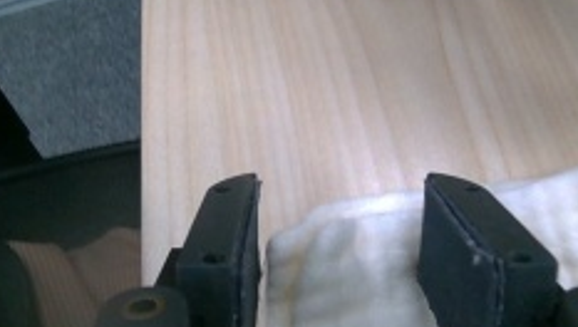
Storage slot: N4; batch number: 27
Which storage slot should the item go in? N4
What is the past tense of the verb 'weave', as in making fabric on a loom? Wove
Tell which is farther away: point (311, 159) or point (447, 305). point (311, 159)
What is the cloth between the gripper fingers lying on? A pale wooden surface
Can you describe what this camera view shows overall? Two black gripper fingers reach in from the bottom of the view, with a piece of white cloth between and beside them. The cloth lies on a pale wooden surface. To the left, past the edge of that surface, there is a grey textured area, something dark and some brownish material.
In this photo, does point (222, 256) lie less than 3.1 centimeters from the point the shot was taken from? nope
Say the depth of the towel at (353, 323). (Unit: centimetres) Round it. around 11 centimeters
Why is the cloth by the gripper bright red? It isn't red; it's white.
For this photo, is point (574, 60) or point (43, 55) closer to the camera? point (574, 60)
